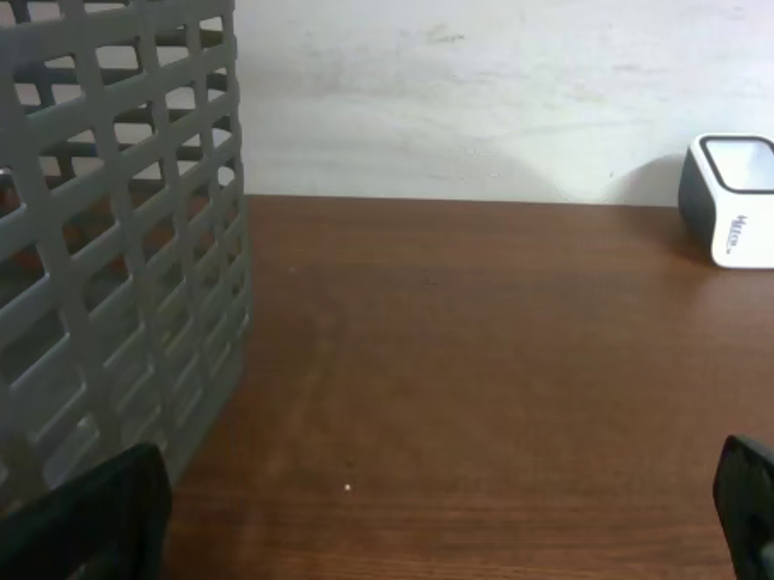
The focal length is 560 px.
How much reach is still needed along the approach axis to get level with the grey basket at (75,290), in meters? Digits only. 0.087
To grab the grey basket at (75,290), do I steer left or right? left
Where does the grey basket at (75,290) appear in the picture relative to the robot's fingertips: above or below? above
